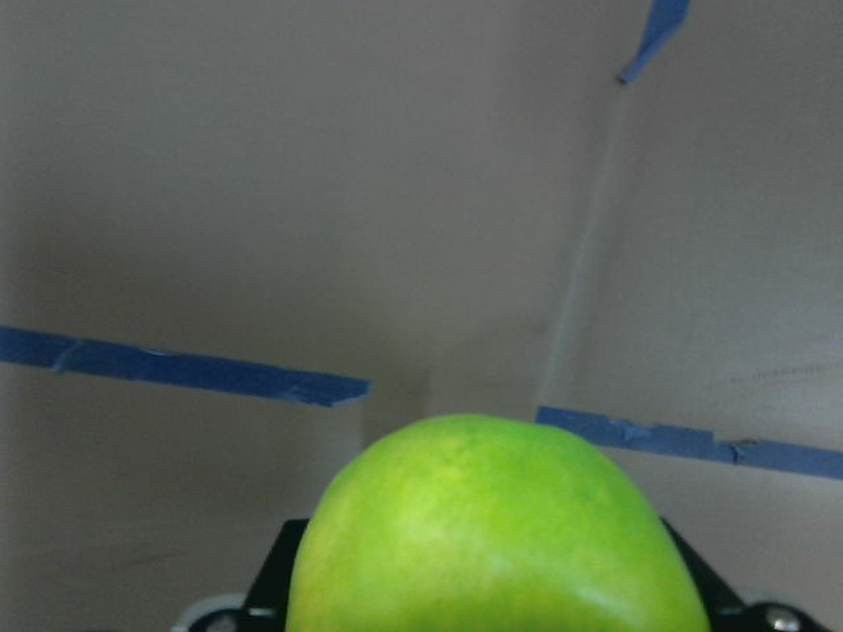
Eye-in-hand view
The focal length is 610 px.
From the fingertips, how would one move along the gripper's axes to arrive at the green apple at (472, 523)?
Left 0.2 centimetres / up 1.8 centimetres / back 3.1 centimetres.
